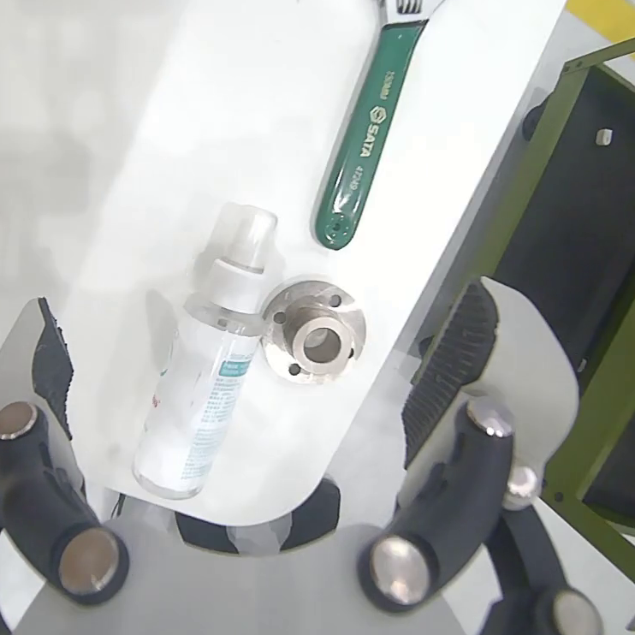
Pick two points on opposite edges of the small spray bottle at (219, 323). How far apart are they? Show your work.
Physical size ~ 14.3 cm
Opposite edges: (162, 496), (258, 209)
Apparent size = sqrt((258 - 162)**2 + (496 - 209)**2) = 303 px
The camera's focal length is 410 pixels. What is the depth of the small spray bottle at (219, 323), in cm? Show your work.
Distance = focal length * physical size / apparent size = 410 * 14.3 / 303 = 19.3 cm
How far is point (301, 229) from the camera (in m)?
0.21
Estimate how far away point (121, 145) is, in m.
0.20
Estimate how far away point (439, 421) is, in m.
0.09
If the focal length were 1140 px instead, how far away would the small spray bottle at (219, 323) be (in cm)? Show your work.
Distance = focal length * physical size / apparent size = 1140 * 14.3 / 303 = 53.8 cm
